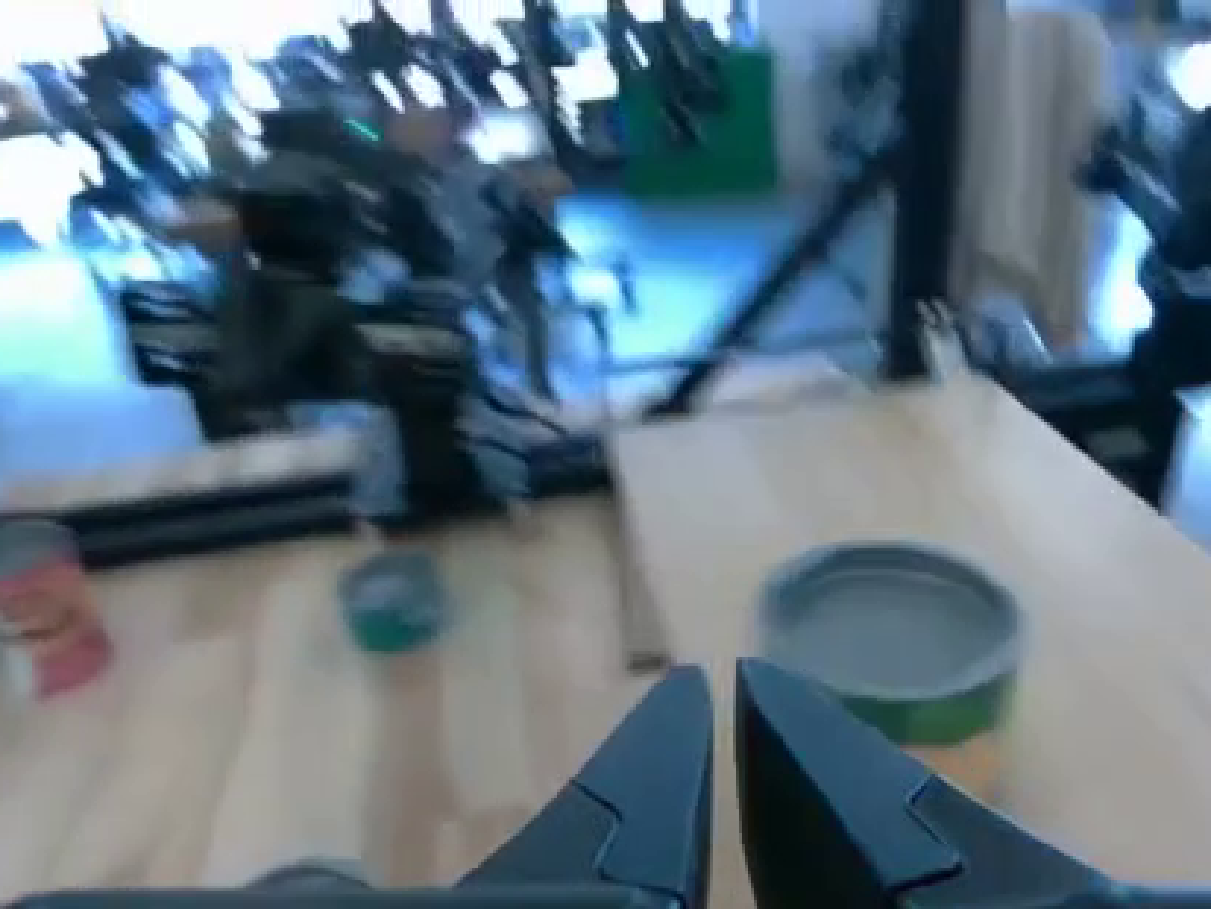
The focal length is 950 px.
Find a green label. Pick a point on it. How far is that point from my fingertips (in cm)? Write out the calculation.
Where the fingertips would meet: at (716, 702), depth ≈ 11.0 cm
Green label: at (895, 646), depth ≈ 22.5 cm
Forward = object depth - fingertip depth = 22.5 - 11.0 = 11.5 cm
Right of the fingertips ≈ 5.3 cm
Down from the fingertips ≈ 0.7 cm
Straight-line distance = √(forward² + right² + down²) = √(11.5² + 5.3² + 0.7²) = 12.7 cm
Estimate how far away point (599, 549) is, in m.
0.655
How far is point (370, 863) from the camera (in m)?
0.438
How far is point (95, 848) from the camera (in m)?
0.458
